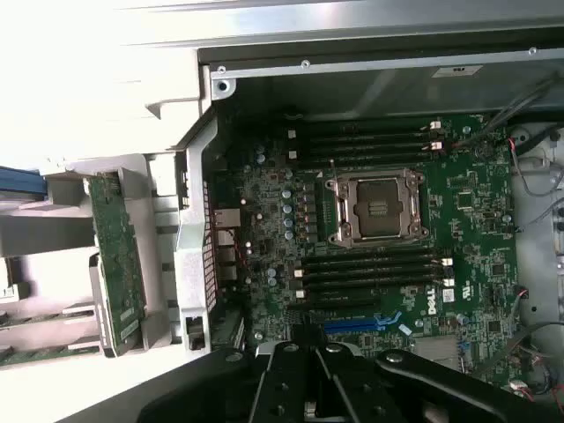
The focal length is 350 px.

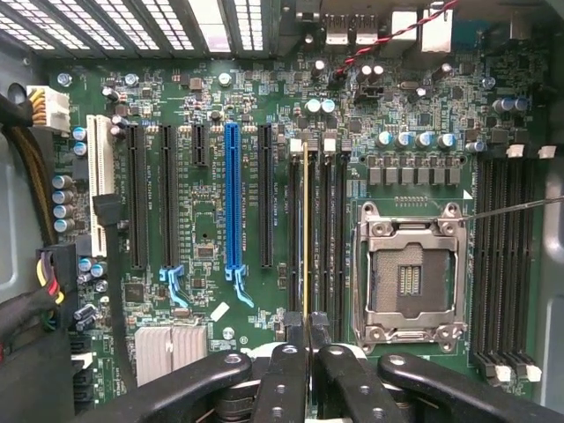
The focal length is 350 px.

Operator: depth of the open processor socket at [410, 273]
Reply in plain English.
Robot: Maybe 23.0 cm.
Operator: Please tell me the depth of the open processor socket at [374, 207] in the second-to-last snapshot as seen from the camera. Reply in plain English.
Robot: 35.2 cm or so.
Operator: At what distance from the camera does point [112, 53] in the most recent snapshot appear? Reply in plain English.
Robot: The depth is 21.0 cm.
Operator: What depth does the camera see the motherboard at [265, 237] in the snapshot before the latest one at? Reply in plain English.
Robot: It's roughly 35.3 cm from the lens.
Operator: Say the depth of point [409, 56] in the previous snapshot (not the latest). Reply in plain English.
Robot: That's 21.9 cm.
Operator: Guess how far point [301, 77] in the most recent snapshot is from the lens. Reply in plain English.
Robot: 22.1 cm.
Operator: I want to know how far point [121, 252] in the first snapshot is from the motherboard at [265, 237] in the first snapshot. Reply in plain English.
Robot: roughly 13.6 cm
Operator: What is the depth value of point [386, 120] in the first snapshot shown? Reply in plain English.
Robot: Close to 35.3 cm.
